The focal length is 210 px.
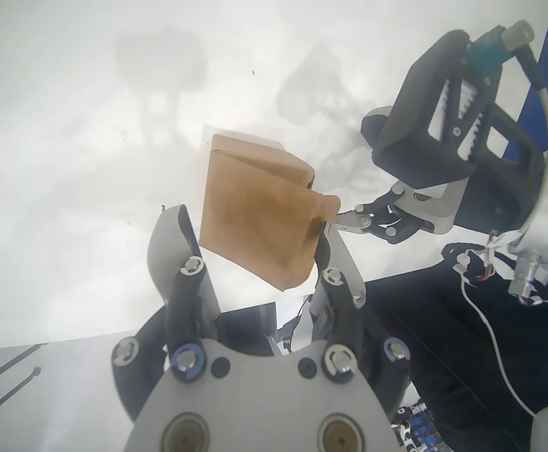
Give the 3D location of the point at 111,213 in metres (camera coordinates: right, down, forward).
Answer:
(-0.173, -0.014, 0.223)

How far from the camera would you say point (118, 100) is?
172mm

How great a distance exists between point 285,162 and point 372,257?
11.40 inches

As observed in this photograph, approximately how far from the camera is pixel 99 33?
0.475 ft

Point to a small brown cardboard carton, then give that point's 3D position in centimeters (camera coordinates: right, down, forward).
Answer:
[253,179], at (-0.8, -2.9, 12.9)

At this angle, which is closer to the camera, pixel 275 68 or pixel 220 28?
pixel 220 28

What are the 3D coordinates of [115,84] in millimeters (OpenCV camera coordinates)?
(-130, -121, 166)

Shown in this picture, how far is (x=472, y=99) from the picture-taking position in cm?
7.8

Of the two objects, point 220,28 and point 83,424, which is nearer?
point 220,28

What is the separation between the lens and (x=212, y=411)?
4.9 centimetres

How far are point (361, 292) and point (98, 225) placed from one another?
0.273 m

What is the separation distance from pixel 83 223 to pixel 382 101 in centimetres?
36.2

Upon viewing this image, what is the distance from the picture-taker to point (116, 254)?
25.1 cm

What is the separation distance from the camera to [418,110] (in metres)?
0.076

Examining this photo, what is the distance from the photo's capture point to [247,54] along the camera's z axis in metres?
0.175

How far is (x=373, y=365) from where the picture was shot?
0.066 meters

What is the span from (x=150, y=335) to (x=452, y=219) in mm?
199

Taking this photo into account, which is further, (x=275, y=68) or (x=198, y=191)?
(x=198, y=191)
